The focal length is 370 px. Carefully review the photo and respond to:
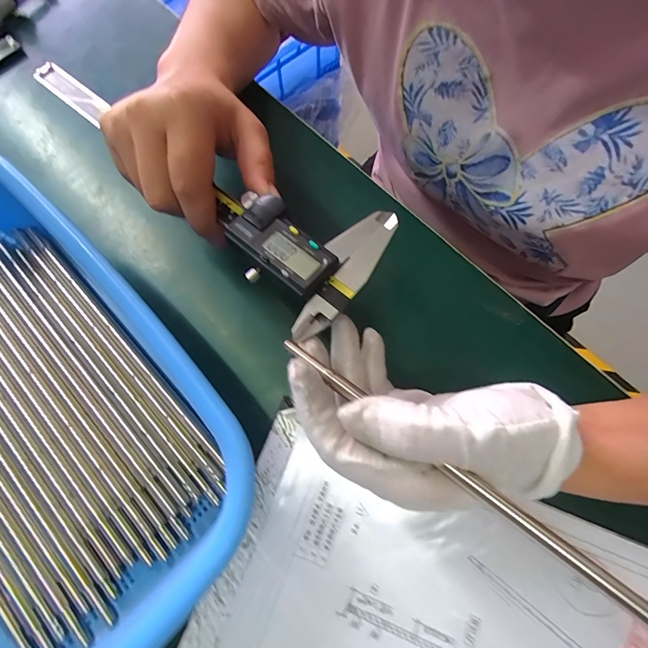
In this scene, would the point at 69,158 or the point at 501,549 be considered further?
the point at 69,158

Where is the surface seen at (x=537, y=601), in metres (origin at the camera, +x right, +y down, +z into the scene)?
(0.118, 0.154, 0.203)

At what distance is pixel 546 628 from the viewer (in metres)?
0.199

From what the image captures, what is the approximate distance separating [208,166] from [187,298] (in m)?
0.106

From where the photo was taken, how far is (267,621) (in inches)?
7.94

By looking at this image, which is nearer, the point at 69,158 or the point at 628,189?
the point at 628,189

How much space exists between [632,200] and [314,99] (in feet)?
2.176

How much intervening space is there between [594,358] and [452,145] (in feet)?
0.619

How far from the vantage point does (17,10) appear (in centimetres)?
34.1

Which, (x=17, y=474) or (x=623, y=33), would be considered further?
(x=17, y=474)

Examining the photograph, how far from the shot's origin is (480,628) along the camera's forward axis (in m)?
0.198

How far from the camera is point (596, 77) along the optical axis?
0.579ft

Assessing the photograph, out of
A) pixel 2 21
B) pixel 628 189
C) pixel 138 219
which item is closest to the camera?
pixel 628 189

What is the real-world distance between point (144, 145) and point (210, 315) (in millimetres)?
114

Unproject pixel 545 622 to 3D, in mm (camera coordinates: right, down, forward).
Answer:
(121, 164, 200)

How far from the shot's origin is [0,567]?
0.209 meters

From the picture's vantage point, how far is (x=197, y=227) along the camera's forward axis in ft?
0.670

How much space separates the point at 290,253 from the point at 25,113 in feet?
0.989

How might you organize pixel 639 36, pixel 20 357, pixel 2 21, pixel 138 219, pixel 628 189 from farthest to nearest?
pixel 2 21 > pixel 138 219 > pixel 20 357 > pixel 628 189 > pixel 639 36

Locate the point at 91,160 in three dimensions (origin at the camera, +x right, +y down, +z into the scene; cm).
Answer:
(-18.7, -13.2, 29.5)

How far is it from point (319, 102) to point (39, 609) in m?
0.800

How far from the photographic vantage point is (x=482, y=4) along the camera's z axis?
183 millimetres

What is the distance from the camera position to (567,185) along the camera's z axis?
20.7 cm
